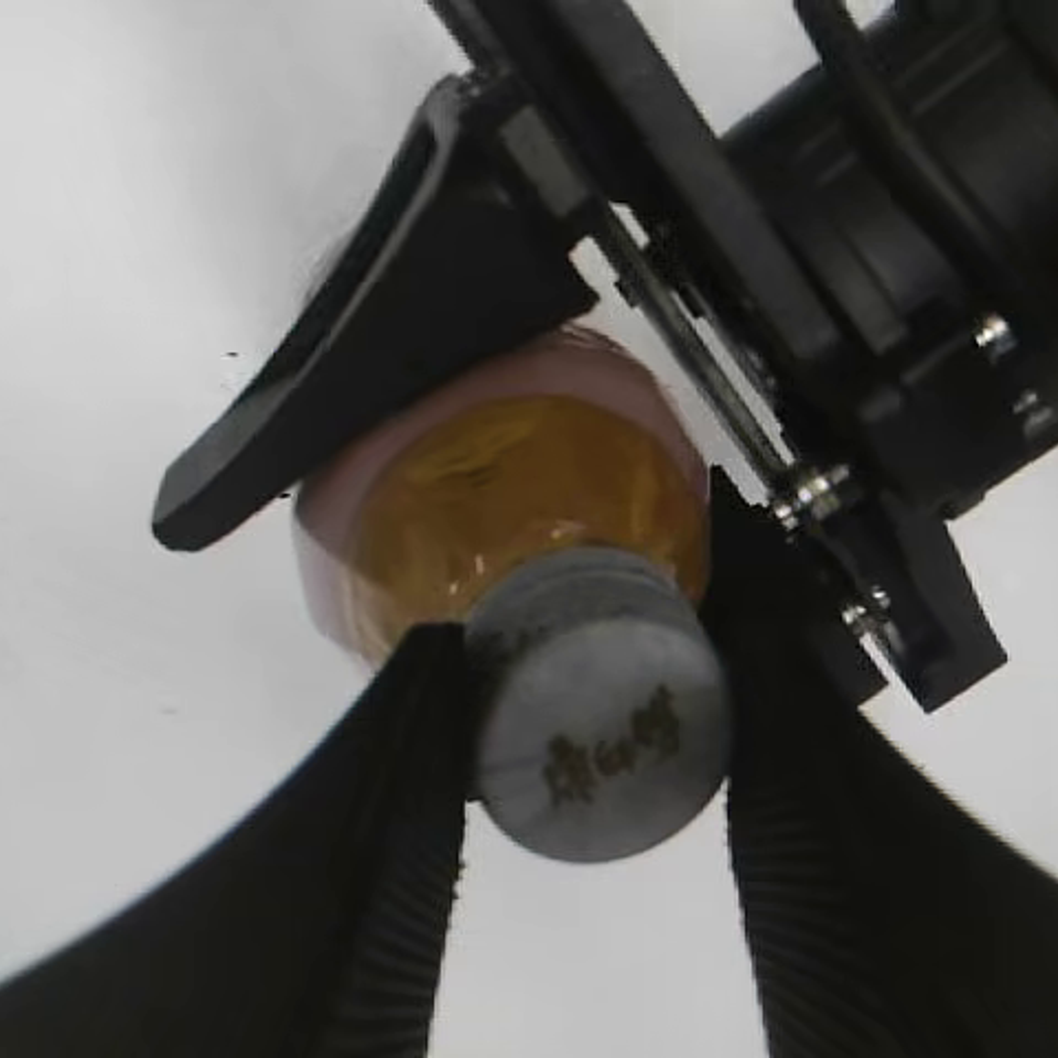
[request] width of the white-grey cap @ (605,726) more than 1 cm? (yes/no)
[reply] Yes
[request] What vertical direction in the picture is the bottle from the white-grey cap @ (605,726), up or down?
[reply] Up
